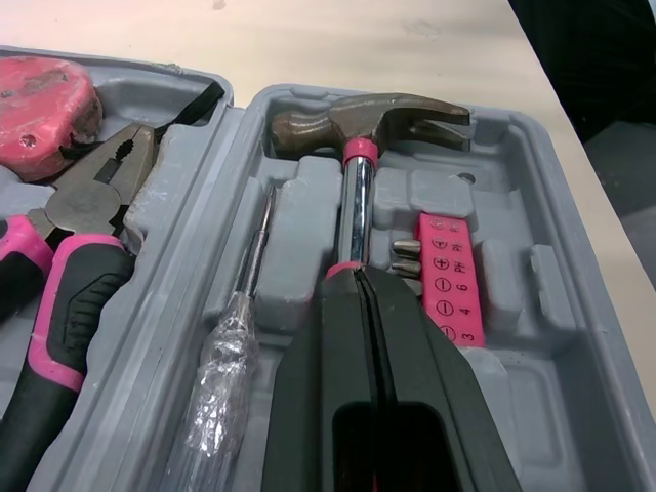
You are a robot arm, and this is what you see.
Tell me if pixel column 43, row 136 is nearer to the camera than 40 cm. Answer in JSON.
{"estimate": true}
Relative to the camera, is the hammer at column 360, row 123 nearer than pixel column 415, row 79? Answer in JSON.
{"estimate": true}
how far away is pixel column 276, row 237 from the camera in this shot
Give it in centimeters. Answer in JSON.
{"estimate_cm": 12.6}
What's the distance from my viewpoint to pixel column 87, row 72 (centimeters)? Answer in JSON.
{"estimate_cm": 17.2}
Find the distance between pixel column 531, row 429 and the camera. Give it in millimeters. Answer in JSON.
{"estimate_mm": 98}
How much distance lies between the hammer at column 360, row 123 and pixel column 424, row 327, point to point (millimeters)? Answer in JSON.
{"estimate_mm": 104}
